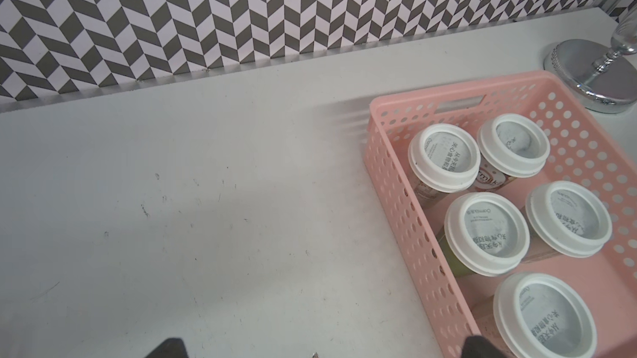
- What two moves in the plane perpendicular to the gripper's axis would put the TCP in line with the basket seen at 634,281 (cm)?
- Right: 35.8 centimeters, then down: 14.6 centimeters
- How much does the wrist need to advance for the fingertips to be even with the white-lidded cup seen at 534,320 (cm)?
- 9.9 centimeters
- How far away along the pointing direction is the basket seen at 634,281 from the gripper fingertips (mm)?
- 171 millimeters
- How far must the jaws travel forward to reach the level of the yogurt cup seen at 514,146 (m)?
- 0.246 meters
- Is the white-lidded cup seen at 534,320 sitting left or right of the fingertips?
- Right
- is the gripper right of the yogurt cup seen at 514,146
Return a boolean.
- False
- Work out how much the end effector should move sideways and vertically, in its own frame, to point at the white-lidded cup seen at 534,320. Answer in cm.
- Right: 18.4 centimeters, then down: 11.3 centimeters
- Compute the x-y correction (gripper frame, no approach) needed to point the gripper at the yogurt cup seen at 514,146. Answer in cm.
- Right: 23.3 centimeters, then down: 2.6 centimeters
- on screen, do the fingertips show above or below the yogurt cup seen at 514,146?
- Below
